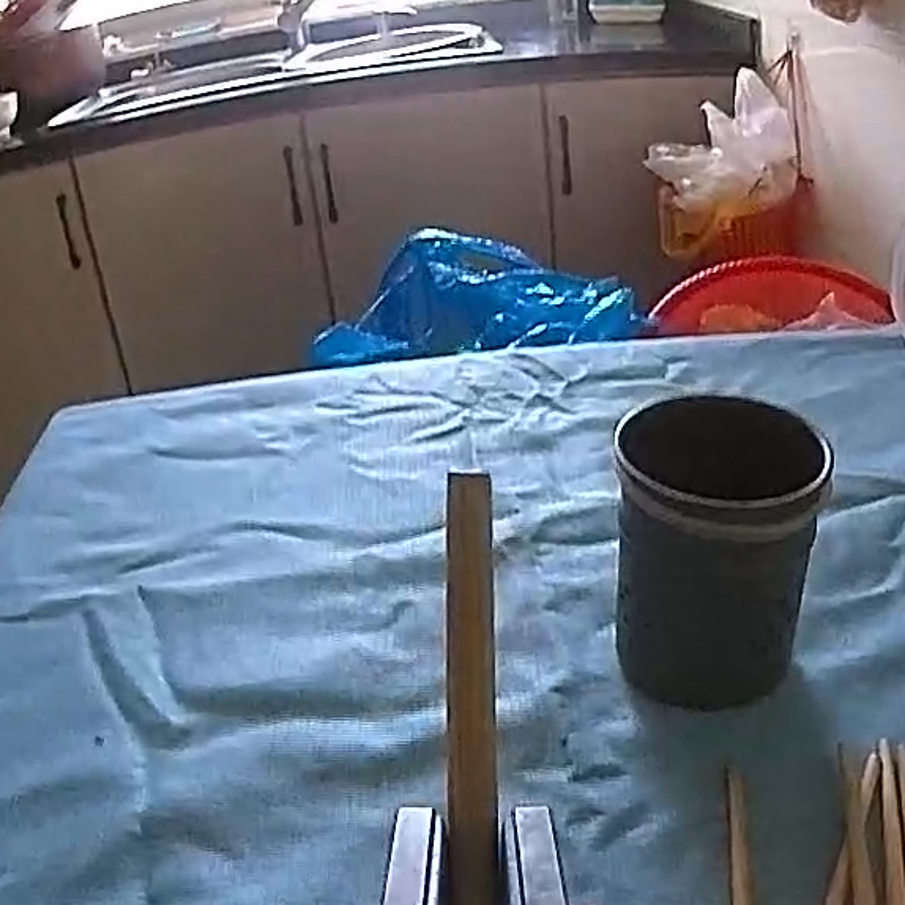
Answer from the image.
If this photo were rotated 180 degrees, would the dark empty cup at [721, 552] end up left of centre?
yes
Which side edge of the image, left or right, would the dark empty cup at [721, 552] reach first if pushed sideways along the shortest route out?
right
